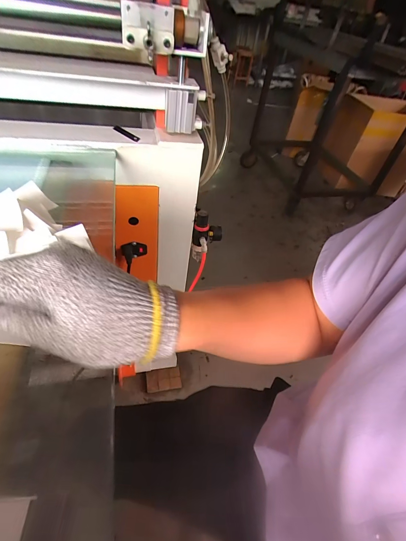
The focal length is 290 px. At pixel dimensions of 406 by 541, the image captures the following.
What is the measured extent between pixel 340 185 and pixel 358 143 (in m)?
0.368

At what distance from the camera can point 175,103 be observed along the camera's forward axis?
472 millimetres

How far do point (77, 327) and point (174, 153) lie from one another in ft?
1.431

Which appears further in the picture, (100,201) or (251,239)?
(251,239)

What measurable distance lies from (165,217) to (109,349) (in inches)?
19.19

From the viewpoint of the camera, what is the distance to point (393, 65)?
4.108ft

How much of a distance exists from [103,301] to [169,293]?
5.2 centimetres

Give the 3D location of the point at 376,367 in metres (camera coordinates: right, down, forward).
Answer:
(0.118, 0.066, 0.197)

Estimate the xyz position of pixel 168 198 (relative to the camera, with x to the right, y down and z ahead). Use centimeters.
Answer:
(-7.2, -15.1, 60.6)

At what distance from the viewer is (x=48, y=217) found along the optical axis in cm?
33.0

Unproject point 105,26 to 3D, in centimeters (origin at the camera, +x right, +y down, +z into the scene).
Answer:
(-11.2, -28.1, 33.3)

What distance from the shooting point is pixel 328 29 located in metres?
1.826

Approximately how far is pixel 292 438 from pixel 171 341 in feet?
0.740

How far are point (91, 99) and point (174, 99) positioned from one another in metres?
0.129

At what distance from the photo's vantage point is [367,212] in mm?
2446

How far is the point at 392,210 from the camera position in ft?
0.838

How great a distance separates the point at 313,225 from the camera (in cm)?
211.0

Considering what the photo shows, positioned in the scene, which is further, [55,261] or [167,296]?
[167,296]

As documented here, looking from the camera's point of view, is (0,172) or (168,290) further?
(0,172)

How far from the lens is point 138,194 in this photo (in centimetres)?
56.7

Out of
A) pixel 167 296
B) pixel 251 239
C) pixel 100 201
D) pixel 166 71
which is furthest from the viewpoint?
pixel 251 239

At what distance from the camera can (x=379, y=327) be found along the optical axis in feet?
0.681

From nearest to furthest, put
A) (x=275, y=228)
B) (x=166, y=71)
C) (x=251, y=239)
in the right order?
(x=166, y=71)
(x=251, y=239)
(x=275, y=228)
